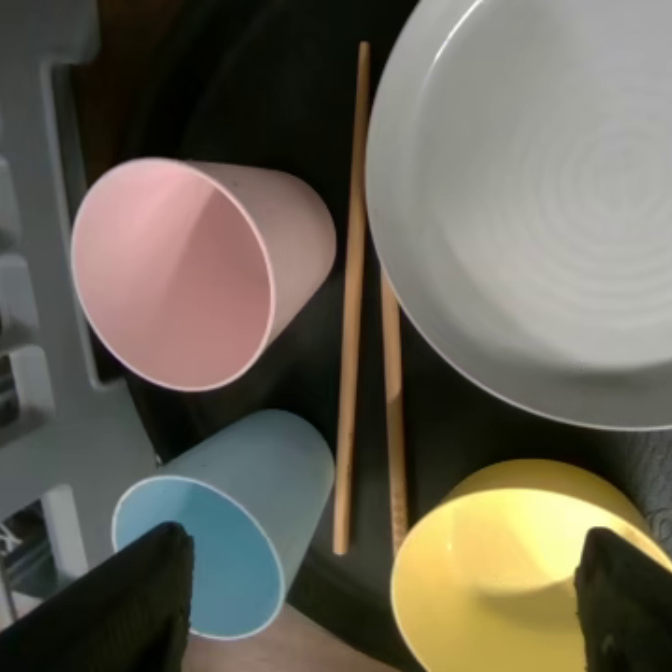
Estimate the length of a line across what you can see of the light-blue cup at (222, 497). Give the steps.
Actual span ≈ 6.3 cm
Endpoints: (183, 455), (293, 573)
Span in the image = √((293 - 183)² + (573 - 455)²) = 161 px
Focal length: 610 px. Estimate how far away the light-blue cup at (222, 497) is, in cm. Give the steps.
Depth = focal length · actual span / span in the image = 610 · 6.3 / 161 = 23.9 cm
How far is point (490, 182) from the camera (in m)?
0.236
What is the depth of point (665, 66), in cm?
20.6
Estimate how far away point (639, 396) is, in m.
0.241
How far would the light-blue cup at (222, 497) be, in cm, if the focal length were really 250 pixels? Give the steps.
Depth = focal length · actual span / span in the image = 250 · 6.3 / 161 = 9.8 cm
